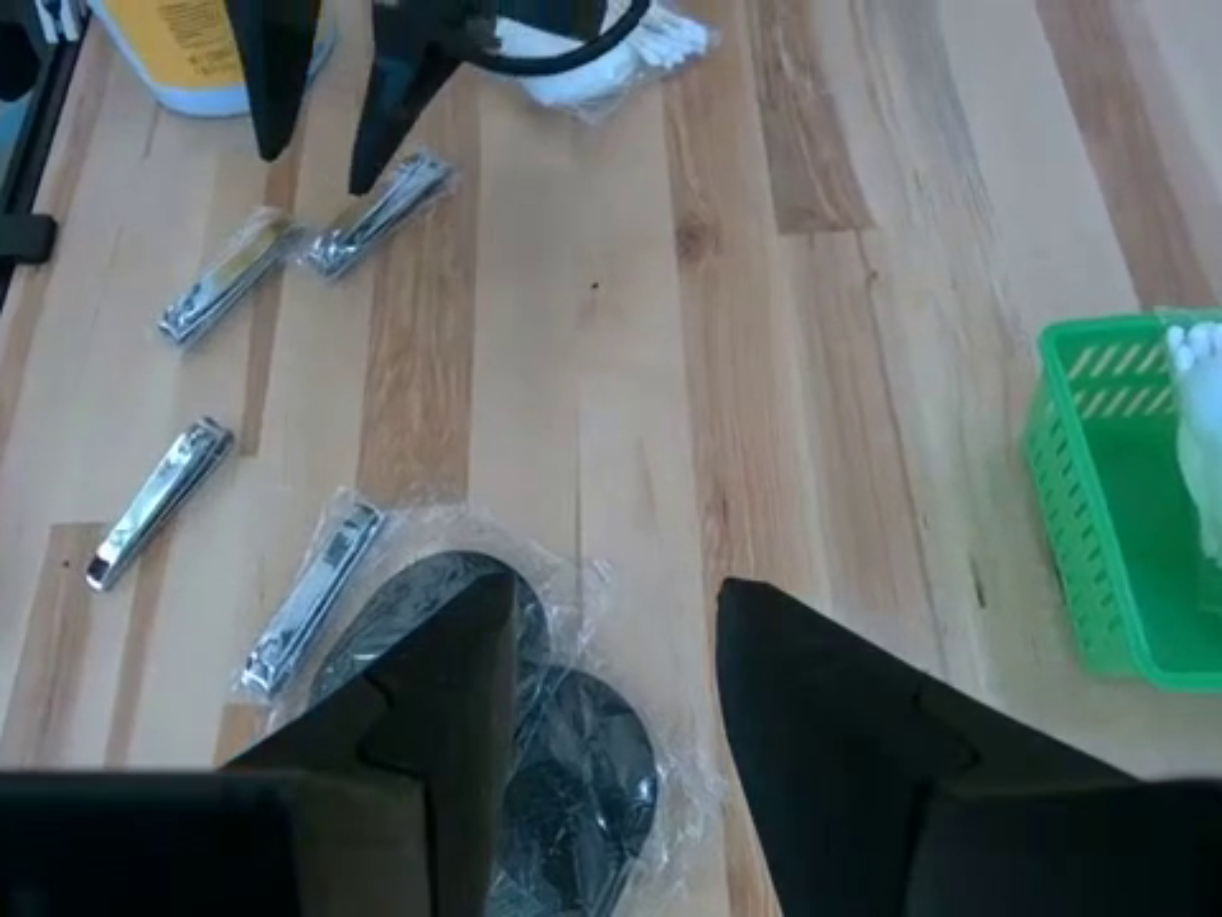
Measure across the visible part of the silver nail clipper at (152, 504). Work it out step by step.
Physical span ≈ 7.8 cm
Edges: (87, 579), (219, 427)
Span in the image = sqrt((219 - 87)^2 + (579 - 427)^2) = 201 px
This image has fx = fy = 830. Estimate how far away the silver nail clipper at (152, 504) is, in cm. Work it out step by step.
Distance = focal length * physical span / span in the image = 830 * 7.8 / 201 = 32.2 cm
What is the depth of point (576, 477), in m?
0.322
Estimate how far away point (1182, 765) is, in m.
0.256
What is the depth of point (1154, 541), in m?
0.282
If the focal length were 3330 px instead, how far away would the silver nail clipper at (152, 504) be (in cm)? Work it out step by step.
Distance = focal length * physical span / span in the image = 3330 * 7.8 / 201 = 129.2 cm
